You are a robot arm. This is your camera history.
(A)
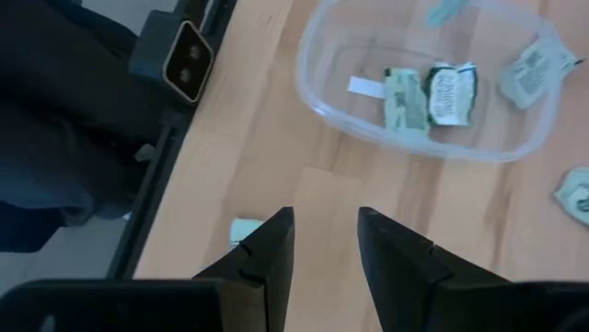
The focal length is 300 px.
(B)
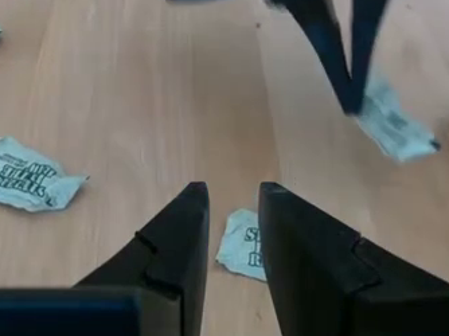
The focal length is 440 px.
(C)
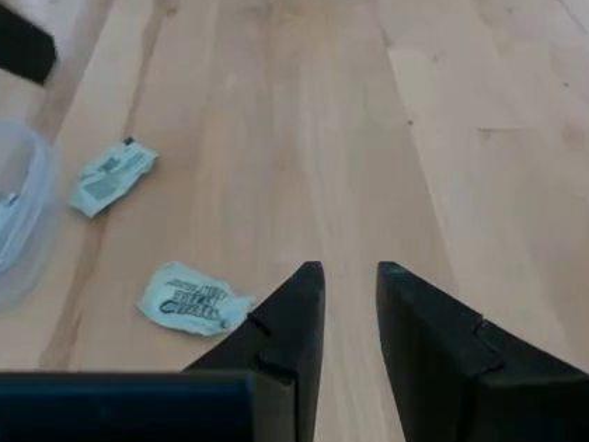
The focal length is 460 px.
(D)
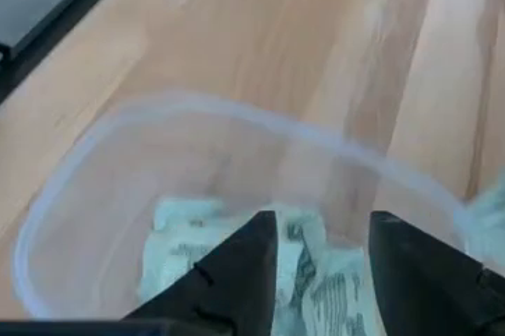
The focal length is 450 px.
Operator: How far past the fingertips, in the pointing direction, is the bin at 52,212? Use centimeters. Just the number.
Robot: 6.9
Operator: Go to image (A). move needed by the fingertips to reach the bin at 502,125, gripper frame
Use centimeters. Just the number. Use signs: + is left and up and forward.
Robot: (-13.1, 1.2, 10.5)
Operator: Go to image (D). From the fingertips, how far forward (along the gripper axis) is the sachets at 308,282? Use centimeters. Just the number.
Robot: 4.4
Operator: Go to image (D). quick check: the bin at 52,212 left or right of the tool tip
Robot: left
